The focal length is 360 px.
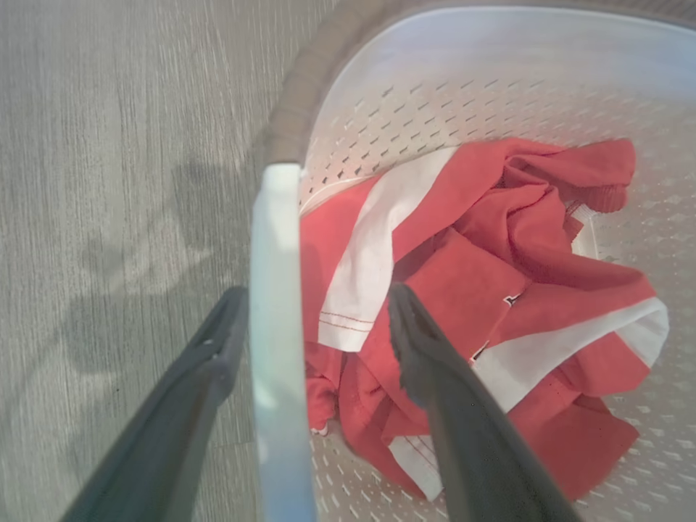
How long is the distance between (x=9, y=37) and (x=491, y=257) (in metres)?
0.313

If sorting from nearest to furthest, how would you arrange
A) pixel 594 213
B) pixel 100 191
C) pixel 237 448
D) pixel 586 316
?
pixel 586 316 → pixel 100 191 → pixel 237 448 → pixel 594 213

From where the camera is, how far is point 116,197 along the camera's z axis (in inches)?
8.15

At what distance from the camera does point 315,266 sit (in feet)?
0.633

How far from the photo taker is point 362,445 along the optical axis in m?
0.193

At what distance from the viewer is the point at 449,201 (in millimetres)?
196

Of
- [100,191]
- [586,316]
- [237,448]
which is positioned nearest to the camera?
[586,316]

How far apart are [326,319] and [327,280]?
0.021m

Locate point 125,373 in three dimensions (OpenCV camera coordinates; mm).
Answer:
(-136, 69, 209)

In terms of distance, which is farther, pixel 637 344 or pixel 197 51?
pixel 197 51

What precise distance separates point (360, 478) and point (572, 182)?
21.6 cm

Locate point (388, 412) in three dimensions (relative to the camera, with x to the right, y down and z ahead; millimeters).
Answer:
(21, 81, 192)

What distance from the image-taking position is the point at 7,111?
19.0 cm

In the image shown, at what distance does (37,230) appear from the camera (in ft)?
0.639

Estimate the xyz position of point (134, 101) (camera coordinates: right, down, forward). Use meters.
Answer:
(-0.134, -0.100, 0.210)

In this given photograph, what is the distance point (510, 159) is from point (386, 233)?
0.318 ft

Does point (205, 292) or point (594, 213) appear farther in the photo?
point (594, 213)

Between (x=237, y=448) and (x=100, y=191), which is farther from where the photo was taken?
(x=237, y=448)

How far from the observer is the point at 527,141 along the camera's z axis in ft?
0.718

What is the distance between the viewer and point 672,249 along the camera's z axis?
0.239 metres

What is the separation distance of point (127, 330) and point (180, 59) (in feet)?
0.578

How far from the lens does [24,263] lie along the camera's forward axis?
19.3 cm

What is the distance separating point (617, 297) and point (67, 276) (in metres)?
0.293
